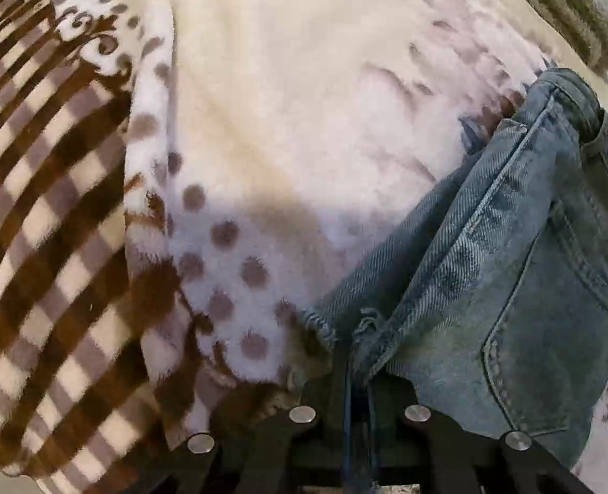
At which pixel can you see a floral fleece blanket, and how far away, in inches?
(297,80), 5.4 in
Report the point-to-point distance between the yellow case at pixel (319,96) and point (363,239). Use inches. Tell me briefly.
I don't see the yellow case anywhere in the frame.
